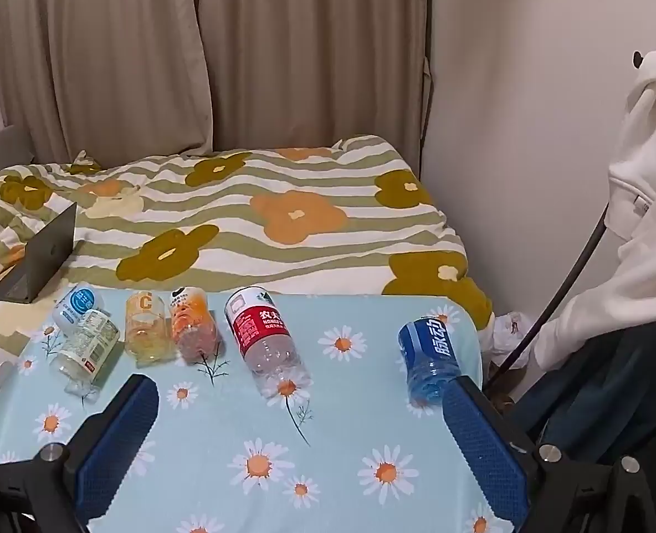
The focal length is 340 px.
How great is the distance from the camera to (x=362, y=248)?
881 millimetres

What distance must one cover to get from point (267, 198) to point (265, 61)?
731mm

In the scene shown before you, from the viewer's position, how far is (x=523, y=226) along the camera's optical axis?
0.814 m

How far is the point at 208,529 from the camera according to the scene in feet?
0.792

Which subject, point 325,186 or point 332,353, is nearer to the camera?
point 332,353

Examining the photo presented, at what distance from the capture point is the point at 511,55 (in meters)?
0.736

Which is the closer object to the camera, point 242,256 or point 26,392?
point 26,392

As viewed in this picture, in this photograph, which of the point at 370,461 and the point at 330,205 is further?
the point at 330,205

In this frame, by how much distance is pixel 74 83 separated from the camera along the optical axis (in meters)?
1.159

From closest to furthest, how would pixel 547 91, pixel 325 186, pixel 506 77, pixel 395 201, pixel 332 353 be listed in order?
1. pixel 332 353
2. pixel 547 91
3. pixel 506 77
4. pixel 395 201
5. pixel 325 186

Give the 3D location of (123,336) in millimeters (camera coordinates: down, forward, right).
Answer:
(100, 425, -297)

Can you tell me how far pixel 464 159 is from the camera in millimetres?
1121

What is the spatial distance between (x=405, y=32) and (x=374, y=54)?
0.629 feet

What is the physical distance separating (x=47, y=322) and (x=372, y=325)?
0.536 m

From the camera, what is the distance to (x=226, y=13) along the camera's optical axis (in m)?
1.092

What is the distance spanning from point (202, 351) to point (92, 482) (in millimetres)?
368

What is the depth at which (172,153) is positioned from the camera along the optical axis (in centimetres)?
144.5

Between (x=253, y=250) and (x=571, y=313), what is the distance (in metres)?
0.747

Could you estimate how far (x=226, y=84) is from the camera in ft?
4.327

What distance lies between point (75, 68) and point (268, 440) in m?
1.823

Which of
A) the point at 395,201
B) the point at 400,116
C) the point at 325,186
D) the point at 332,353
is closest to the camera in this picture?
the point at 332,353

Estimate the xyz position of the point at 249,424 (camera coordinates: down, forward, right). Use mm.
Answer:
(176, 343, -85)

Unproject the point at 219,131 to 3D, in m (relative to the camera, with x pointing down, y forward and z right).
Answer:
(-0.631, 1.433, -0.488)
